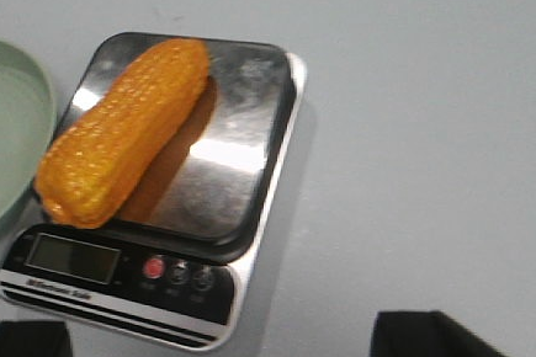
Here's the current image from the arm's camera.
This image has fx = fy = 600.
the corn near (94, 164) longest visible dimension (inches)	5
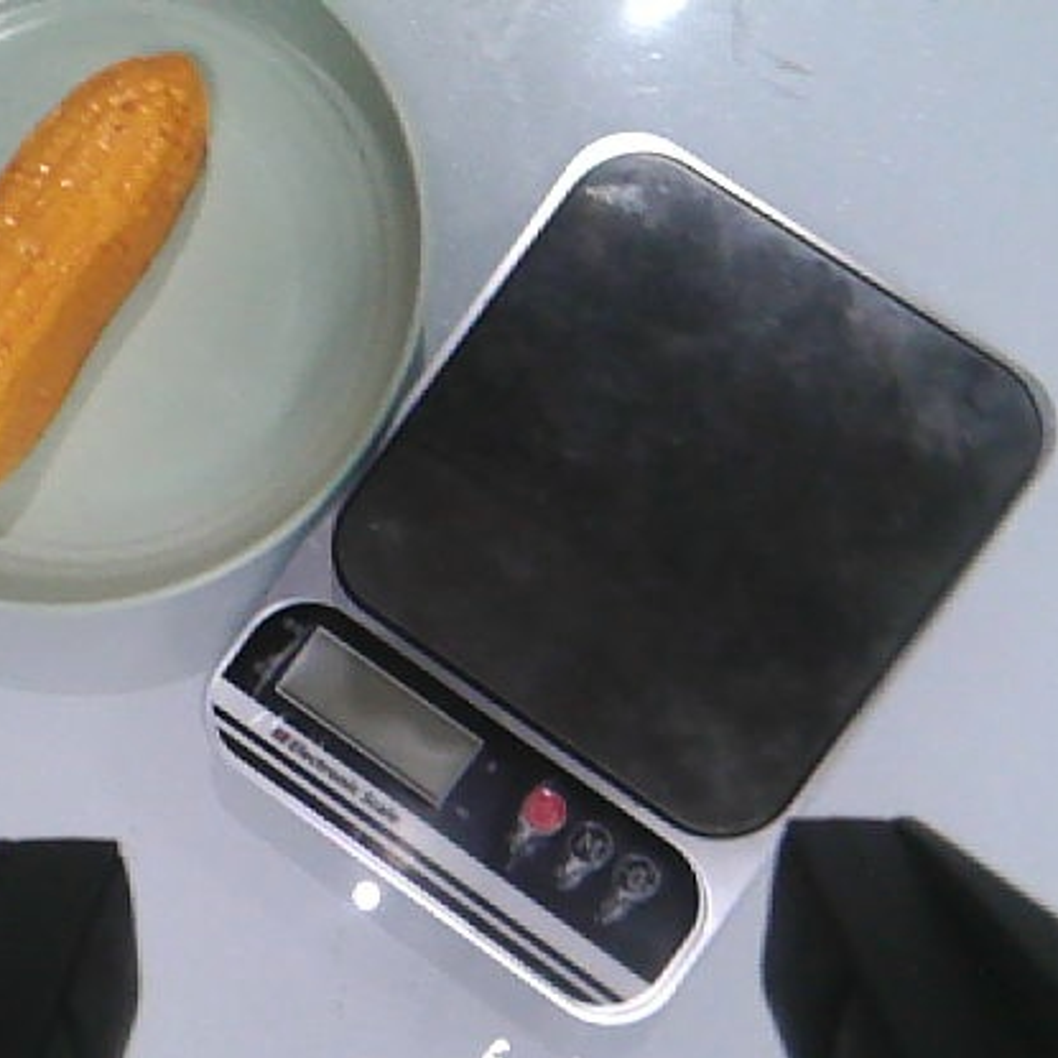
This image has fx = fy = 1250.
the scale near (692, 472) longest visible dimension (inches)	8
